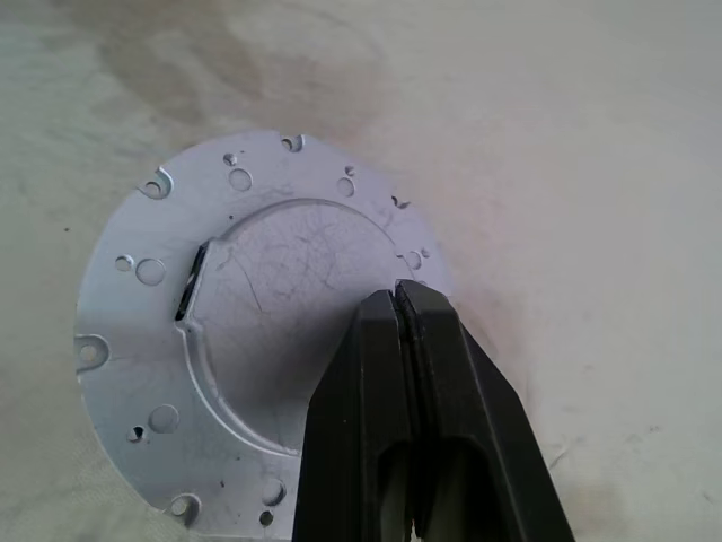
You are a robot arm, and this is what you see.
the spot at pixel (x=424, y=328) depth (from camera): 7.5 centimetres
the spot at pixel (x=227, y=119) range from camera: 21.5 centimetres
the spot at pixel (x=193, y=131) depth estimate: 20.6 centimetres
the spot at pixel (x=502, y=293) camera range: 19.4 centimetres
